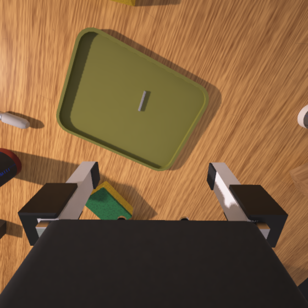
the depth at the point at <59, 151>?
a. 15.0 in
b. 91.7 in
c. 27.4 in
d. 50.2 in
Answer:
a
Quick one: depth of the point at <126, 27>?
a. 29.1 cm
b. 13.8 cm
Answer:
a
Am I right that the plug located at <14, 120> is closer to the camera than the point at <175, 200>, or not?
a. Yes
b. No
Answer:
a
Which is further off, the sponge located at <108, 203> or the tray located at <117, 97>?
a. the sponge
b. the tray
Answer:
a
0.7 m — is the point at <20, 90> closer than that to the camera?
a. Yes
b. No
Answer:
a
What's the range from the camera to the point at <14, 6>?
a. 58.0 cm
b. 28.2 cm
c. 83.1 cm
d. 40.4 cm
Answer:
b
